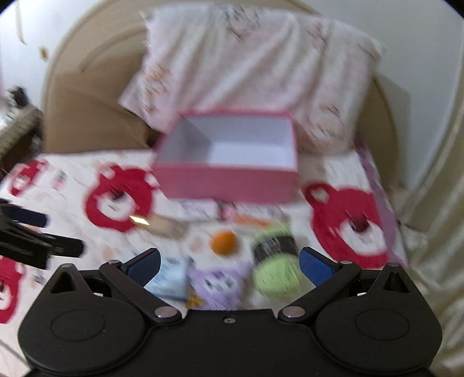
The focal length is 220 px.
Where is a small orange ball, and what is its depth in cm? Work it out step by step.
Position in the image: (223, 244)
Opposite edges: (210, 245), (236, 241)
Apparent size = sqrt((236 - 210)^2 + (245 - 241)^2) = 26 px
True size: about 4.7 cm
Depth = focal length * true size / apparent size = 220 * 4.7 / 26 = 39.8 cm
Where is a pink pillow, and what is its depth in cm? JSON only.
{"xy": [211, 56], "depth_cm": 44.9}
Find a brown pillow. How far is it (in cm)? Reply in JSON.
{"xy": [84, 117], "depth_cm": 56.9}
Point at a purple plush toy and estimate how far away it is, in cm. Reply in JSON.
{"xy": [219, 287], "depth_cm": 30.1}
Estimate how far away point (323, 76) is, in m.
0.425
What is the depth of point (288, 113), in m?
0.470
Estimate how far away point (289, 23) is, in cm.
37.2
